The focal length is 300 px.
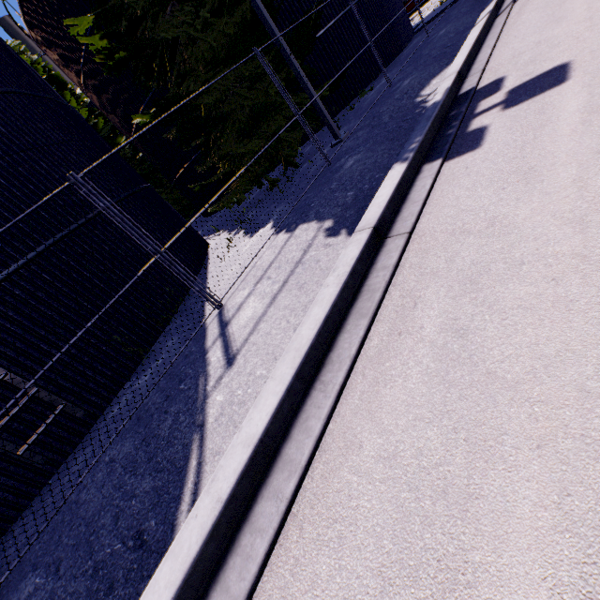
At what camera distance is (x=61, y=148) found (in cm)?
753

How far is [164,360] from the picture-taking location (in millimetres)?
5980

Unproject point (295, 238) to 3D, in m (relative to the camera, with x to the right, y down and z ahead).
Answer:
(-0.09, -1.27, 6.18)

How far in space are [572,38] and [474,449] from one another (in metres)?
6.42

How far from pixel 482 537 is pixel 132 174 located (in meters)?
12.1

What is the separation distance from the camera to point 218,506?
231 cm

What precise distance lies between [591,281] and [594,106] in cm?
256

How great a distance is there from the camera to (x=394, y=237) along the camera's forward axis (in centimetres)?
378

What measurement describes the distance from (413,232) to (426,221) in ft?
0.67

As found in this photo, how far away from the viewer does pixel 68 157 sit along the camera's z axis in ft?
24.8

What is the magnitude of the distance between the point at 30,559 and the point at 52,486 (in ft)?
4.87

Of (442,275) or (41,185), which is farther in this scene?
(41,185)

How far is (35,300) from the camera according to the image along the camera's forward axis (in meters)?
5.76

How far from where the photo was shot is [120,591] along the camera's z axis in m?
2.91

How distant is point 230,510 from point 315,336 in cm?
163

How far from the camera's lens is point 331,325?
127 inches

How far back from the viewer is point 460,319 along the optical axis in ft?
7.98

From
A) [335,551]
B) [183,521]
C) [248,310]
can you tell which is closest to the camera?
[335,551]

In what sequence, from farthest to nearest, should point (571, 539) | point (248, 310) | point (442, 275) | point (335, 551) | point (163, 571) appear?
point (248, 310), point (442, 275), point (163, 571), point (335, 551), point (571, 539)

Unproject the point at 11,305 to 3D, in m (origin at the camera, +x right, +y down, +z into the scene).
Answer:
(-5.27, 0.09, 5.48)

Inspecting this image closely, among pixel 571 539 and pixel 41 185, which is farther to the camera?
pixel 41 185

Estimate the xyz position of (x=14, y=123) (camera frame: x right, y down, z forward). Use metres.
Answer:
(-6.43, -3.98, 6.75)

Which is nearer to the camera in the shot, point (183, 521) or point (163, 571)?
point (163, 571)
